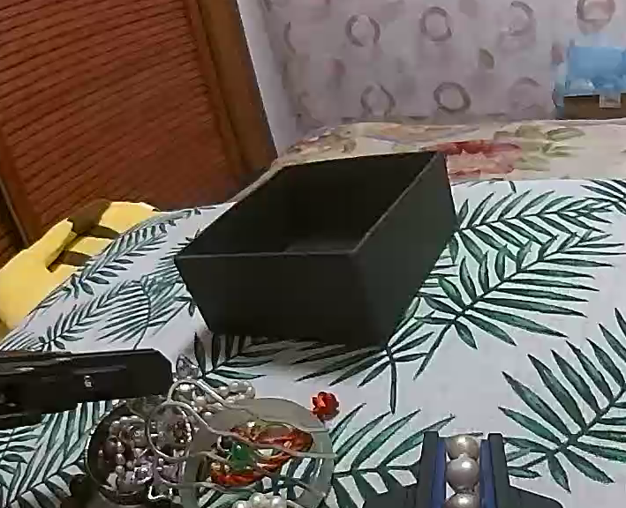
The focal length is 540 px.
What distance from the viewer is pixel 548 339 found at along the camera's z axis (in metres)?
0.233

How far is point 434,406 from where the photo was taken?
22.3cm

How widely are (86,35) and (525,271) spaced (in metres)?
1.154

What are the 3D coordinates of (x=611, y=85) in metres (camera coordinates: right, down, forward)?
(1.037, -0.648, 1.700)

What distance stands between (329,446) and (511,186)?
243mm

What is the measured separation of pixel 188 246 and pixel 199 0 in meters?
1.301

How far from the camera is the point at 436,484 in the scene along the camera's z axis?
93mm

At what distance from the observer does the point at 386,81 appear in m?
2.237

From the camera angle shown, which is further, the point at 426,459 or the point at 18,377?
the point at 18,377

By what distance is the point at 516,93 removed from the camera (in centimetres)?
200.5

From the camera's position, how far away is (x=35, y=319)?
48.6cm

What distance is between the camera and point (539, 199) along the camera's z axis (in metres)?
0.349

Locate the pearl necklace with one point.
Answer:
[463,499]

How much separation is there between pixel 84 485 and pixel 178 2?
137.0 centimetres

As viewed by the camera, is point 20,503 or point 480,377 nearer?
point 480,377

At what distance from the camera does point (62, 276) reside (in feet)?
2.558

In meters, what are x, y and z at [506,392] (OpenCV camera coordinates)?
(0.081, 0.059, 0.215)

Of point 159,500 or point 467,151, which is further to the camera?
point 467,151
